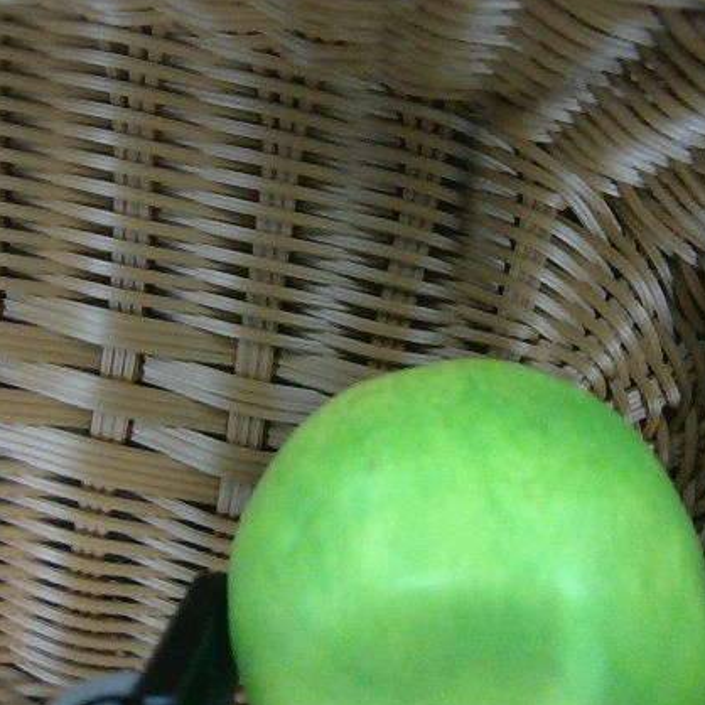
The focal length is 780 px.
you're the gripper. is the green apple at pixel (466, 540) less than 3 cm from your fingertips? No
